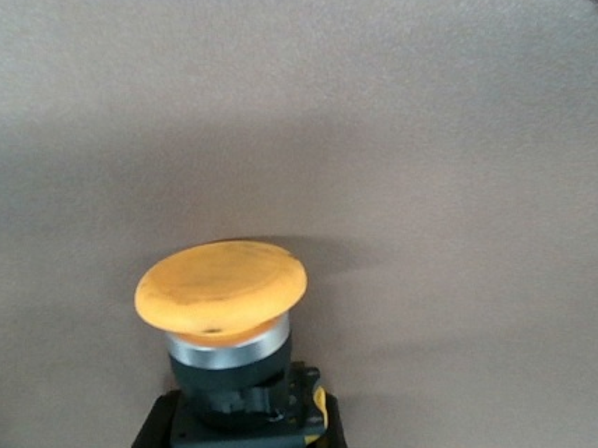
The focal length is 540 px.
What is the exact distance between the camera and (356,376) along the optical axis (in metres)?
0.15

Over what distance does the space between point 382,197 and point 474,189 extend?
24mm

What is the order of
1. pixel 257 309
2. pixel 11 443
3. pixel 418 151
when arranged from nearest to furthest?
pixel 257 309, pixel 418 151, pixel 11 443

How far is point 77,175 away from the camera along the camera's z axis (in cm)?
13.5

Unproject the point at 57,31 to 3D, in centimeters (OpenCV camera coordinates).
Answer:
(-5.7, -4.5, 12.5)

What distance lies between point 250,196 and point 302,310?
35 millimetres

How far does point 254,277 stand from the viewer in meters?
0.12

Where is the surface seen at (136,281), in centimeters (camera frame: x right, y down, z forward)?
(-4.4, 1.5, 14.4)

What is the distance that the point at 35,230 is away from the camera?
5.47 inches

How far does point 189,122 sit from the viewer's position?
5.21 inches

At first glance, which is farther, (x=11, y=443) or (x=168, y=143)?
(x=11, y=443)

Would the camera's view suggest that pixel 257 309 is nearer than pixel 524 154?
Yes

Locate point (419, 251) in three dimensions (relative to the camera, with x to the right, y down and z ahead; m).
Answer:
(0.032, 0.007, 0.144)

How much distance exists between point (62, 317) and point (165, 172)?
0.05 m

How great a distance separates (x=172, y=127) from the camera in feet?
0.43

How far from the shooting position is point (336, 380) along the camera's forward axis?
15.5 cm

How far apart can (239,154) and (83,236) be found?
0.05 metres

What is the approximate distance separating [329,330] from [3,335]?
0.09 meters

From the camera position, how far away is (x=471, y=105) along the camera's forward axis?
133 mm

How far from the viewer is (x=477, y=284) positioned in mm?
147

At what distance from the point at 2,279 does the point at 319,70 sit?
0.329ft

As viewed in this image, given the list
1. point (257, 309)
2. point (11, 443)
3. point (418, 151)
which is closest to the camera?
point (257, 309)

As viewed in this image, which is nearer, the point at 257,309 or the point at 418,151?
the point at 257,309
